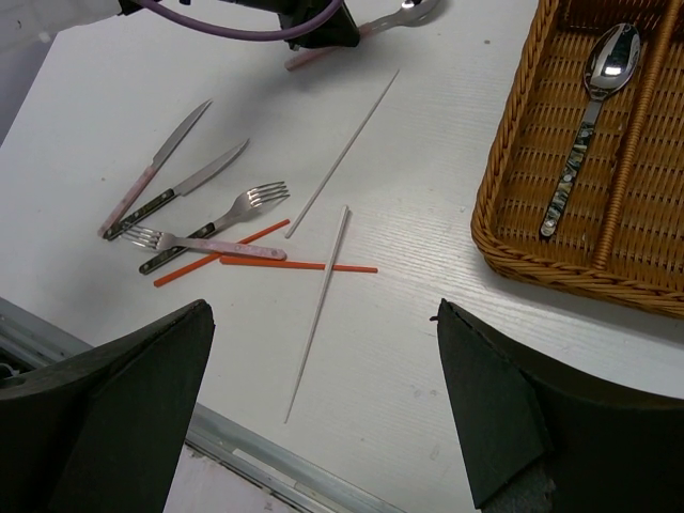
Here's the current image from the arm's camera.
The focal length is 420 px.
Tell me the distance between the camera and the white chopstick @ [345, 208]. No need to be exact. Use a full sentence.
The range from the camera to the white chopstick @ [345, 208] is 450 mm.

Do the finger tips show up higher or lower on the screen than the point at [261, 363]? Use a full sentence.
In the photo, the finger tips appear higher than the point at [261, 363].

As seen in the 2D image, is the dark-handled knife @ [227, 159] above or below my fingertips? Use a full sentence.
In the 2D image, the dark-handled knife @ [227, 159] is above the fingertips.

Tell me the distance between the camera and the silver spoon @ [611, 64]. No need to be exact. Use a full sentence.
The range from the camera to the silver spoon @ [611, 64] is 379 mm.

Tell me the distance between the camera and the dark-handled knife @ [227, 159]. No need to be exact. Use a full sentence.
The range from the camera to the dark-handled knife @ [227, 159] is 521 mm.

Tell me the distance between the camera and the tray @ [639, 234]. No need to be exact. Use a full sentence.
The range from the camera to the tray @ [639, 234] is 361 mm.

